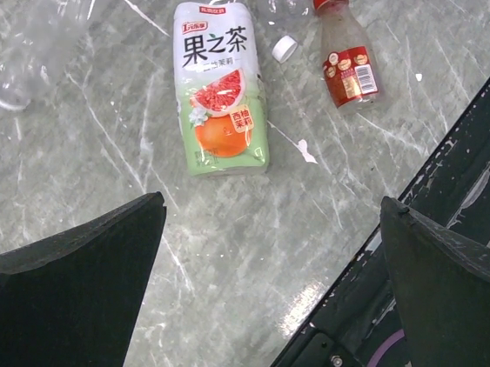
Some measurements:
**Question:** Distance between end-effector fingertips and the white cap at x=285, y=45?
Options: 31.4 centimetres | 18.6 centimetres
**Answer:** 31.4 centimetres

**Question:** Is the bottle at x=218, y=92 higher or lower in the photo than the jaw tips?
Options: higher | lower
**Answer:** higher

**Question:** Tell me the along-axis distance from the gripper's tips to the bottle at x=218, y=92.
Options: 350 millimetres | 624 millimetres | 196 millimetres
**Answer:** 196 millimetres

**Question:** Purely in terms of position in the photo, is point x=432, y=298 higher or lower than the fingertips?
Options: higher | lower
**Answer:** lower

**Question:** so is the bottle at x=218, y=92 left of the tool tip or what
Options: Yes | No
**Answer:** Yes

